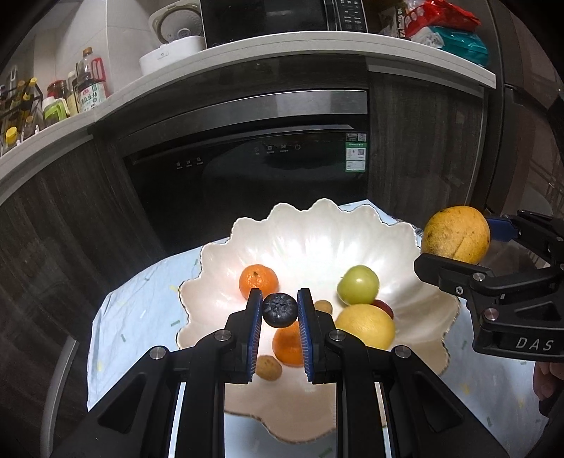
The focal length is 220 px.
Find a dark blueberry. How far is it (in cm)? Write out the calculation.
Location: (279, 310)
Opposite edges: (280, 292), (280, 328)
Apparent span = 328 - 292 = 36 px
True span ~ 2.0 cm
Depth = focal length * true span / apparent span = 220 * 2.0 / 36 = 12.2 cm
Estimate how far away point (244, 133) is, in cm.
39.7
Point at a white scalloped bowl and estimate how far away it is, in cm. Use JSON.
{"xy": [310, 226], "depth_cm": 30.6}
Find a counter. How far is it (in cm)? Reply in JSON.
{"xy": [247, 56], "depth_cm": 26.9}
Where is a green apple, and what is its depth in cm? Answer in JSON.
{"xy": [358, 284], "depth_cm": 20.9}
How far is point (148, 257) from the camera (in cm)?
60.2
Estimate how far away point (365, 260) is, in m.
0.279
